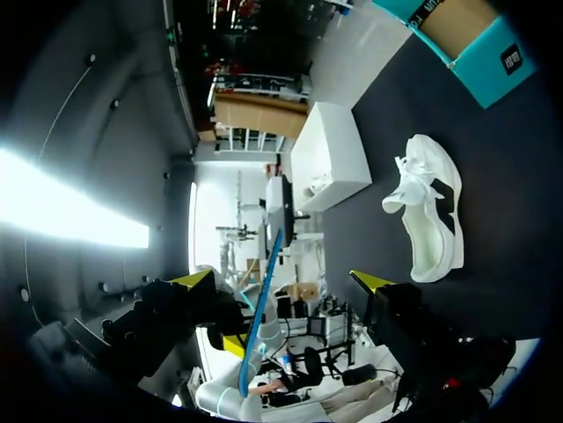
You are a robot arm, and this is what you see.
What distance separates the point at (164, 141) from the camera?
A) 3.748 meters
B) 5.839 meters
A)
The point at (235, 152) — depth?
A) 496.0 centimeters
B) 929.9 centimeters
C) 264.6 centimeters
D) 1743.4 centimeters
A)
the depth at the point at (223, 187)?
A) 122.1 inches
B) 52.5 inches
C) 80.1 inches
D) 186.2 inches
D)
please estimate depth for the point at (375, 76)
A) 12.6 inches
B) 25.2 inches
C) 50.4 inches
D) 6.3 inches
C)
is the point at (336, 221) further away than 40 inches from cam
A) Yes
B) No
B)
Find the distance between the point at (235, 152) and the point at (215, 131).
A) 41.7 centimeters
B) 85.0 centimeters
B)
